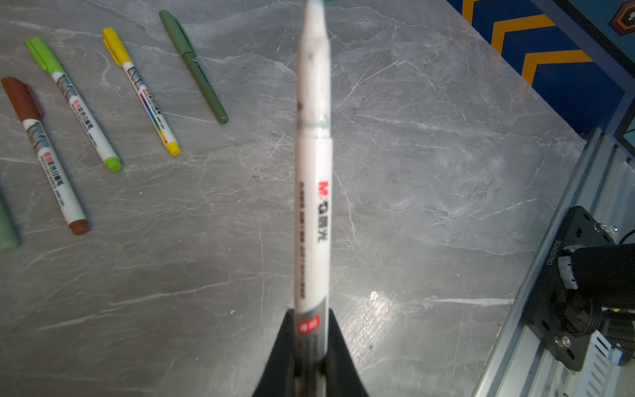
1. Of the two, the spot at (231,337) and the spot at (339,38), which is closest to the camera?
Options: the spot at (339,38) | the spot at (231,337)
the spot at (231,337)
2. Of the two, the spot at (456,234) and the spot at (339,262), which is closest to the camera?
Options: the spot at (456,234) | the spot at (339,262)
the spot at (339,262)
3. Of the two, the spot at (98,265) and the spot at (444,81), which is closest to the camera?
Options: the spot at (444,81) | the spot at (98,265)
the spot at (98,265)
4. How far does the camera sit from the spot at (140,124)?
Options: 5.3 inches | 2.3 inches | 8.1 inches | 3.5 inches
8.1 inches
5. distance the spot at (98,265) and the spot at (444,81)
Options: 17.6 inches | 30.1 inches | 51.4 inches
17.6 inches
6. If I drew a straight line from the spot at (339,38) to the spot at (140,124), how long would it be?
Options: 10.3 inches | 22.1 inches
10.3 inches
